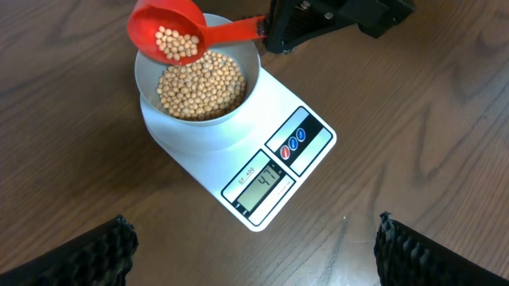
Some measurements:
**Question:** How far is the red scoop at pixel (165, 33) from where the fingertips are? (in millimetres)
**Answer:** 206 mm.

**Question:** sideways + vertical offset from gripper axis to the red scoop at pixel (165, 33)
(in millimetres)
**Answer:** 81 mm to the left and 59 mm up.

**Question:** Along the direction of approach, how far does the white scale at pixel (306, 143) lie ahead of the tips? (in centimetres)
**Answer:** 20.2 cm.

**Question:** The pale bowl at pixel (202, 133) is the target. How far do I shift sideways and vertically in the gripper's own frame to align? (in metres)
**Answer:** 0.058 m to the left and 0.040 m down.

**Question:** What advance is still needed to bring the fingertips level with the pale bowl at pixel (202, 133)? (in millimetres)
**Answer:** 183 mm.

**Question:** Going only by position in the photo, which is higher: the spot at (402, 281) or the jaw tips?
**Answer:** The jaw tips.

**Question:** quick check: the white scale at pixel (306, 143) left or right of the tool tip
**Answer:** Right.

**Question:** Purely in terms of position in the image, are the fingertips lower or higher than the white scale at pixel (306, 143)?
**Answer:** Lower.

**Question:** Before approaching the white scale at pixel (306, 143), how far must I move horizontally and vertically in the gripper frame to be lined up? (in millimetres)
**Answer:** 59 mm to the right and 62 mm down.

